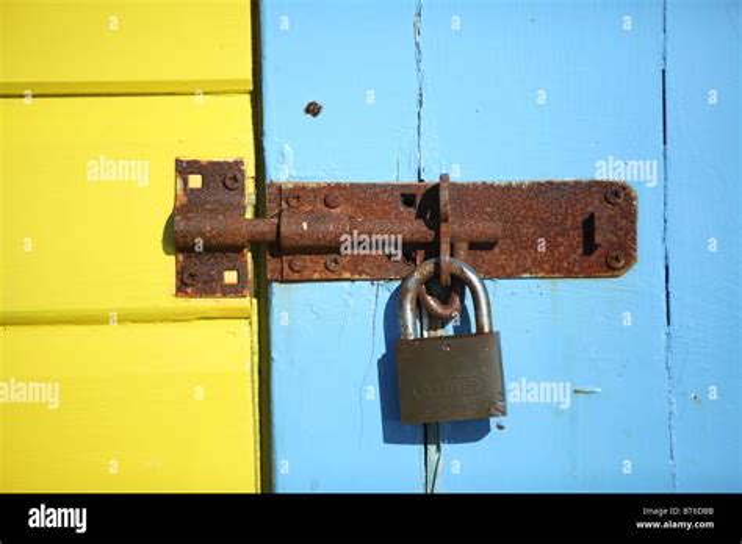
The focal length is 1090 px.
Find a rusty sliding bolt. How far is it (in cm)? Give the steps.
Position in the image: (310, 232)
Endpoints: (176, 232), (498, 229)
Span in pixels = √((498 − 176)² + (232 − 229)²) = 322 px
Real span ≈ 13.3 cm
Distance from the camera = focal length × real span ÷ span in pixels = 1090 × 13.3 ÷ 322 = 45.0 cm
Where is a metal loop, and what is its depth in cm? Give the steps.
Position in the image: (426, 275)
Endpoints: (401, 296), (487, 294)
Span in pixels = √((487 − 401)² + (296 − 294)²) = 86 px
Real span ≈ 3.5 cm
Distance from the camera = focal length × real span ÷ span in pixels = 1090 × 3.5 ÷ 86 = 44.4 cm
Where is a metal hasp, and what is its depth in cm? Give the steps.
Position in the image: (398, 230)
Endpoints: (176, 230), (636, 227)
Span in pixels = √((636 − 176)² + (230 − 227)²) = 460 px
Real span ≈ 19.4 cm
Distance from the camera = focal length × real span ÷ span in pixels = 1090 × 19.4 ÷ 460 = 46.0 cm
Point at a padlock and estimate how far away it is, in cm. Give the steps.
Position in the image: (448, 358)
Endpoints: (437, 260), (454, 419)
Span in pixels = √((454 − 437)² + (419 − 260)²) = 160 px
Real span ≈ 6.5 cm
Distance from the camera = focal length × real span ÷ span in pixels = 1090 × 6.5 ÷ 160 = 44.3 cm
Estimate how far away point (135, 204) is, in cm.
46.2
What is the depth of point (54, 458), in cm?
46.2
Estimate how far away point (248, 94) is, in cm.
46.6
